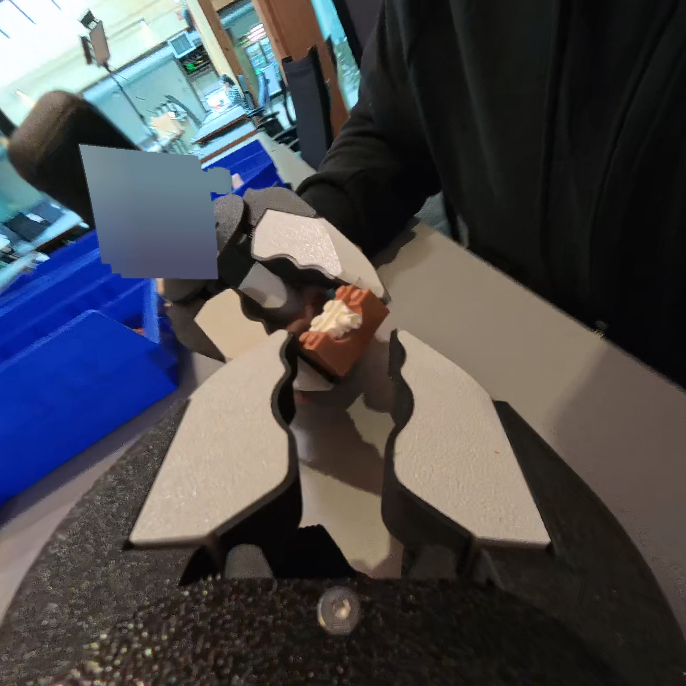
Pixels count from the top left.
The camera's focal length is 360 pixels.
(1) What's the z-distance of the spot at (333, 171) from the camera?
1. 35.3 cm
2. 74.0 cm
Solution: 1
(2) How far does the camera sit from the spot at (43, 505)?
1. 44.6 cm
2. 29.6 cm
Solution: 2
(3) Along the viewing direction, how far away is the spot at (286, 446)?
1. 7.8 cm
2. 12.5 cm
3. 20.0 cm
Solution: 1
